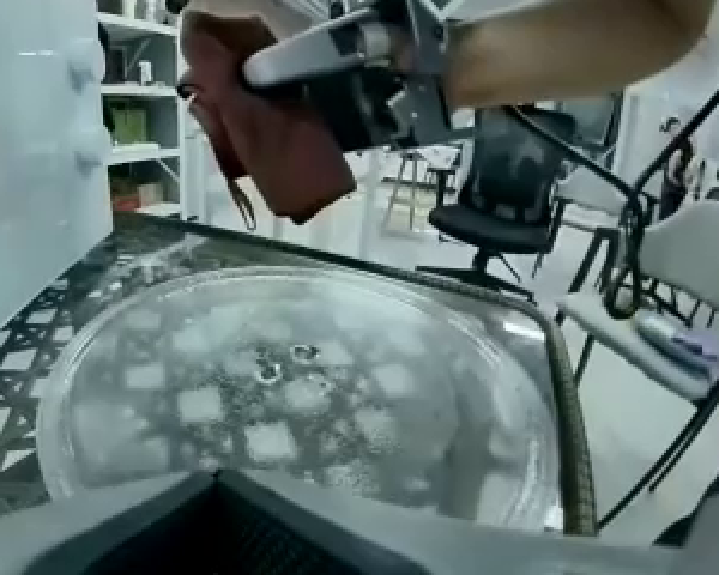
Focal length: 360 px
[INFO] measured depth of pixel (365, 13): 223 millimeters
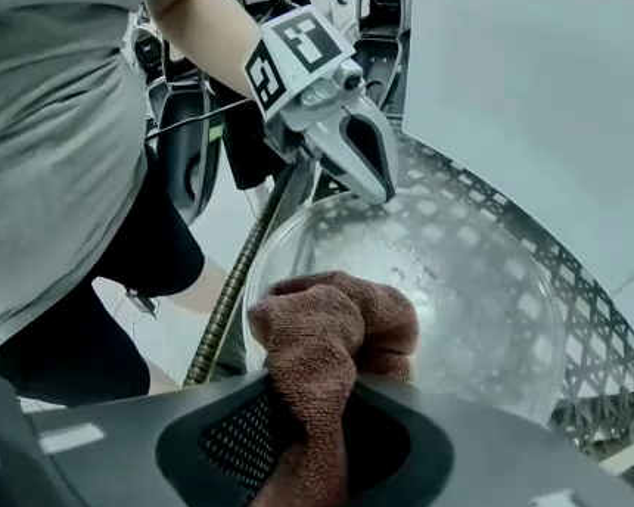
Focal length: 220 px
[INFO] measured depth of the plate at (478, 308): 154 millimeters
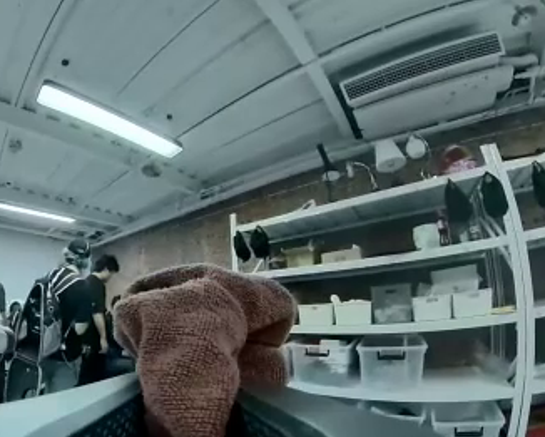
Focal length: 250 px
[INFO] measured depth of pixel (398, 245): 2115 millimeters
